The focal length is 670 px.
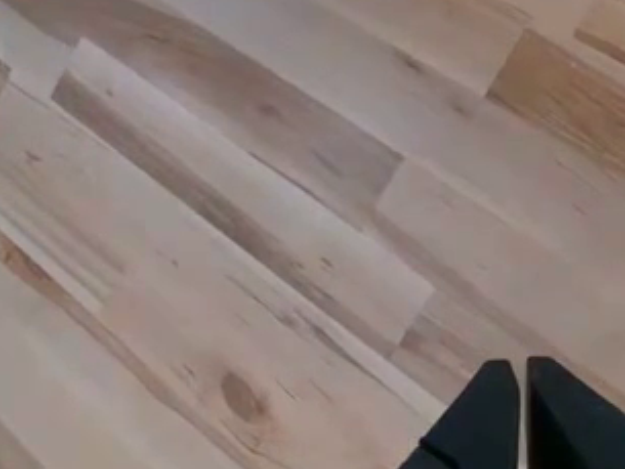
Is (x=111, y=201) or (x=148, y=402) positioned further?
(x=111, y=201)

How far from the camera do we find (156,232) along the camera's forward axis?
405 millimetres

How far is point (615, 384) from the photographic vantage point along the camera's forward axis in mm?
266

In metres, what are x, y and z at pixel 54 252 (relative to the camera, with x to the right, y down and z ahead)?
(-0.153, 0.012, 0.444)

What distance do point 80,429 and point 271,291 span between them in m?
0.151

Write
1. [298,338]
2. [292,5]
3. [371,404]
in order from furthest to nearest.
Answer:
[292,5], [298,338], [371,404]

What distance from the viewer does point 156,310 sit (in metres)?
0.399

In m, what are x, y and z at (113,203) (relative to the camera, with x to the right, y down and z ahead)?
(-0.113, -0.017, 0.424)

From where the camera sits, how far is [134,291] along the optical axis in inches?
16.08

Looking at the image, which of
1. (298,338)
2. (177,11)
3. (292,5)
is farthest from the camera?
(177,11)

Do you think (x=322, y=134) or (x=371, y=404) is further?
(x=322, y=134)

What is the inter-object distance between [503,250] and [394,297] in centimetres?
5.9

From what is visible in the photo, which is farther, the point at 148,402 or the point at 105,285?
the point at 105,285

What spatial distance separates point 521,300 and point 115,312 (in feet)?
0.786

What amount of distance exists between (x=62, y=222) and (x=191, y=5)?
0.152m

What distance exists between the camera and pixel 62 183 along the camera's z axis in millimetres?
446

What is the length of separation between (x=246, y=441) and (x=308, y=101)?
0.182 meters

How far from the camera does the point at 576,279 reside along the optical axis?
28.0 cm

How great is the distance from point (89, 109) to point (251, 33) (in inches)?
4.68

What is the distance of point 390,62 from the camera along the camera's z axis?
0.340 meters

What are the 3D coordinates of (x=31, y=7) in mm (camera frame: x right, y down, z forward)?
(-174, -144, 477)

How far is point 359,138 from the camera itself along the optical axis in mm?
345

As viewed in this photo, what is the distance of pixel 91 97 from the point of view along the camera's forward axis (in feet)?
1.451
